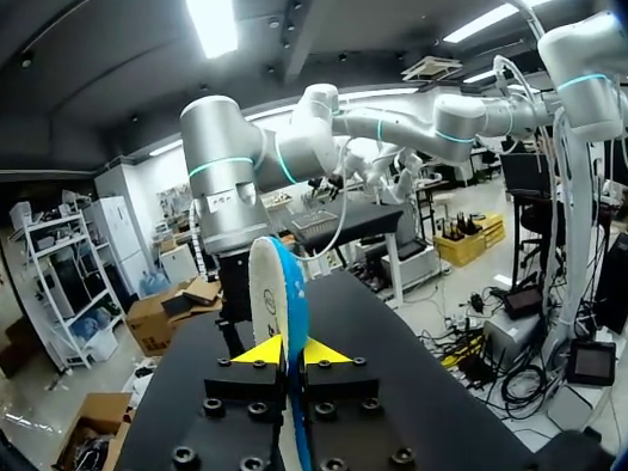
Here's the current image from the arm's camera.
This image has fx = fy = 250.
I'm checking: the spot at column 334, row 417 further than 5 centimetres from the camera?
yep
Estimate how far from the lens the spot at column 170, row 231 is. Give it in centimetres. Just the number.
438.2
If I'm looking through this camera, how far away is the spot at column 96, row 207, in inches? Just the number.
114.1
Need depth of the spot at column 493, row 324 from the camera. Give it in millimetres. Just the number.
901
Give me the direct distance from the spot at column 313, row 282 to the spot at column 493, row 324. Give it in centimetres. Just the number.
87.7
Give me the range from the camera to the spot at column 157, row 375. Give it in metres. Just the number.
0.527
